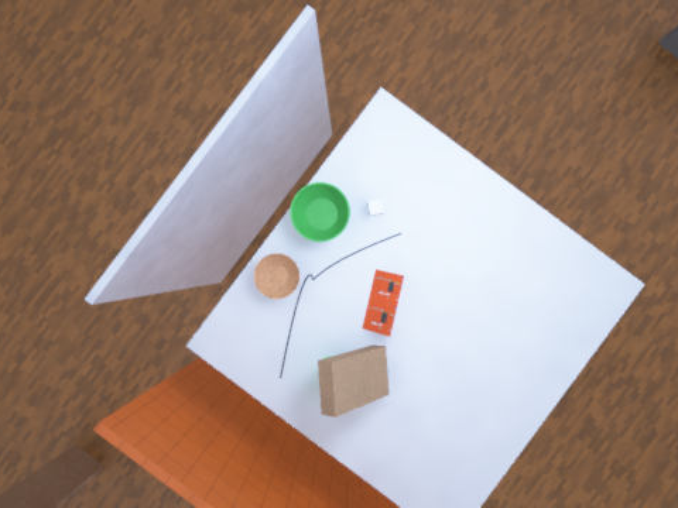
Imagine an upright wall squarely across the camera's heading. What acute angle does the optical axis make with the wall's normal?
89 degrees.

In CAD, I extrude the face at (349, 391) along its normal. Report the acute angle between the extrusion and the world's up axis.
49 degrees.

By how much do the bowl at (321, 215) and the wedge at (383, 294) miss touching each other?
4.9 inches.

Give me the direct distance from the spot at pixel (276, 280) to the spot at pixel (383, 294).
10.2 inches.

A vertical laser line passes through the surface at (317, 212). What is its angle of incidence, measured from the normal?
0 degrees.

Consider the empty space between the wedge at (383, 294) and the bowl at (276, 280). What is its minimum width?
6.8 inches.

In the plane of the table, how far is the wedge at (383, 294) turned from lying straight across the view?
77 degrees.

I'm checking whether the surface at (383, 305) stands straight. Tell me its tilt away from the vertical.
68 degrees.

